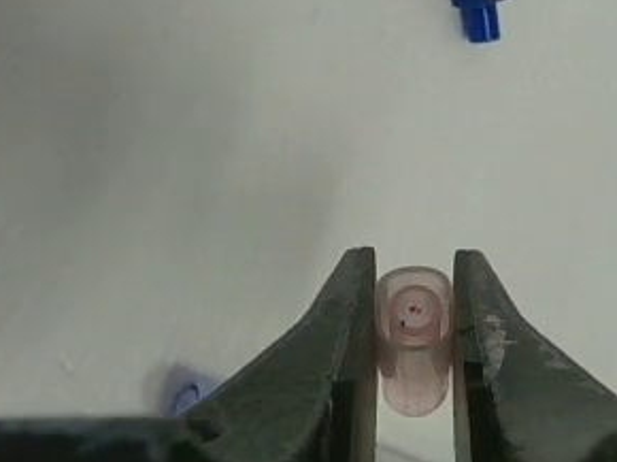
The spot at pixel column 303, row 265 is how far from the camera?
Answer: 8.0 in
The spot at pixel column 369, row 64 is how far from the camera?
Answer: 8.0 in
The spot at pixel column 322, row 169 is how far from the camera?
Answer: 7.9 in
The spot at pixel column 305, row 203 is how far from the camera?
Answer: 7.9 in
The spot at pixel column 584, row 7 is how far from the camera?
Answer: 10.0 in
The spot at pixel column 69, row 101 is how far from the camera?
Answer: 6.4 in
